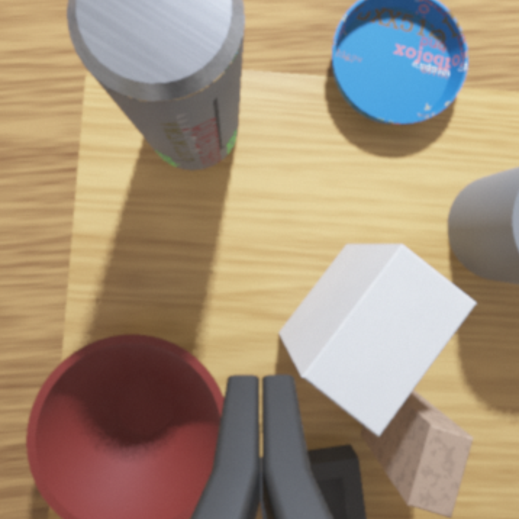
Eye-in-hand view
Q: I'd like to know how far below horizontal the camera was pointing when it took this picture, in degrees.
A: ~86°
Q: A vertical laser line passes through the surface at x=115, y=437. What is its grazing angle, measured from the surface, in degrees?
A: ~41°
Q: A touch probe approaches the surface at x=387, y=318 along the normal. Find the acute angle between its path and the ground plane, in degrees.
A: ~90°
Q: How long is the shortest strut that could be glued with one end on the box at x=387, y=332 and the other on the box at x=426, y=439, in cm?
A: ~2.3 cm
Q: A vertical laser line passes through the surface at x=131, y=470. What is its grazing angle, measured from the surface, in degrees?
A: ~38°
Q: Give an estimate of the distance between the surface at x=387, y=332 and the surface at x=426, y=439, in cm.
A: ~5.6 cm
